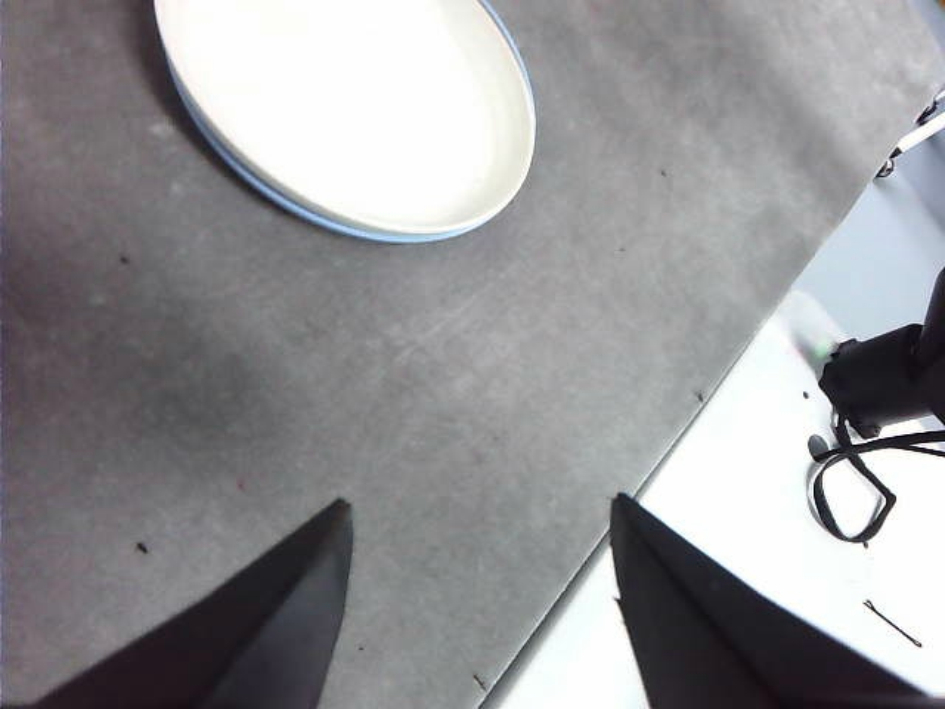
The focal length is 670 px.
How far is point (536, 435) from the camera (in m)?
0.365
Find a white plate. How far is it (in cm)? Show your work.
Pixel: (356, 104)
Opposite edges: (194, 121), (535, 121)
Size in pixels = 535 - 194 = 341 px
Physical size: about 18.8 cm
Depth = focal length * physical size / size in pixels = 670 * 18.8 / 341 = 36.9 cm
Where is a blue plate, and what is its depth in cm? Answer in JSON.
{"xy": [282, 201], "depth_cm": 32.2}
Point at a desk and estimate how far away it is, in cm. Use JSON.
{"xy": [445, 371], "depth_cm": 35.1}
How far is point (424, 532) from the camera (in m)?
0.320
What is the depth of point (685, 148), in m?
0.495
